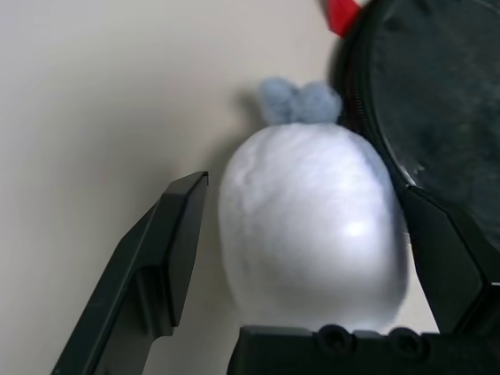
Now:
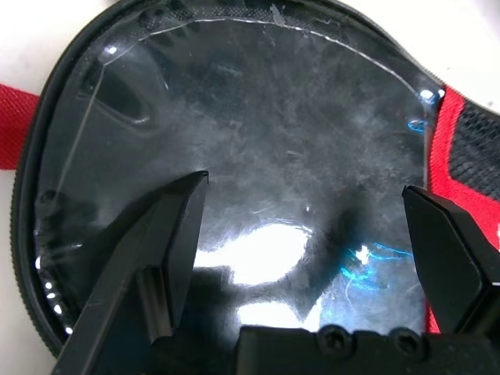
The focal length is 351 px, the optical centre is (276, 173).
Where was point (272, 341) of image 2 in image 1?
on the gripper
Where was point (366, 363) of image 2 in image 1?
on the gripper
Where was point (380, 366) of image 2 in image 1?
on the gripper
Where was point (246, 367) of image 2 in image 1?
on the gripper
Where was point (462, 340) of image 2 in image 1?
on the gripper
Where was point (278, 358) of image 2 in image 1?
on the gripper
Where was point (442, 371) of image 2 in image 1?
on the gripper
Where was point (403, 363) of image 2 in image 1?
on the gripper
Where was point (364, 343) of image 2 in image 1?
on the gripper
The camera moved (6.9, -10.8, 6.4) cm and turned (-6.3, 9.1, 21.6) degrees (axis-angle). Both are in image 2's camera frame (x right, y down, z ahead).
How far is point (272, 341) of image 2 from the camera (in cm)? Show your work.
Same point in image 1: it moves with the camera, so can't triangulate
Depth ≈ 5.9 cm
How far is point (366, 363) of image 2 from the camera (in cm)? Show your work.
Same point in image 1: it moves with the camera, so can't triangulate
Depth ≈ 5.7 cm
